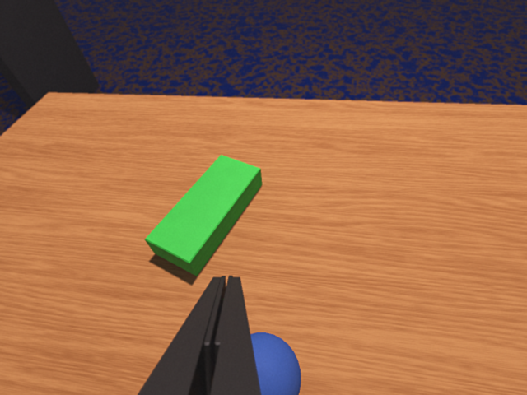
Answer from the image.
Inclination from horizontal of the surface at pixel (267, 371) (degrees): 11
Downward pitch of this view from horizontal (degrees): 51
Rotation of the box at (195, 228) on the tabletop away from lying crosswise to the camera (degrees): 61
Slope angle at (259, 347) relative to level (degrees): 29
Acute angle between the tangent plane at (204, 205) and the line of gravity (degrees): 90
